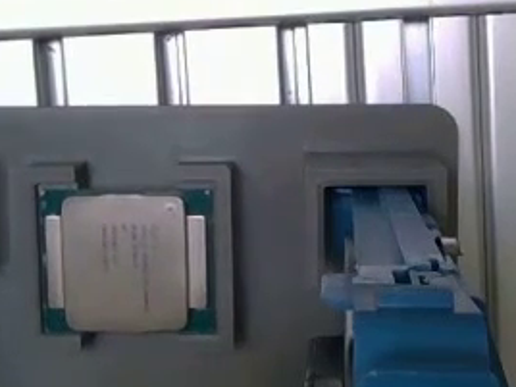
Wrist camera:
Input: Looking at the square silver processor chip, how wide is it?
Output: 4 cm
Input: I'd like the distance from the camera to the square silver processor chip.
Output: 23 cm
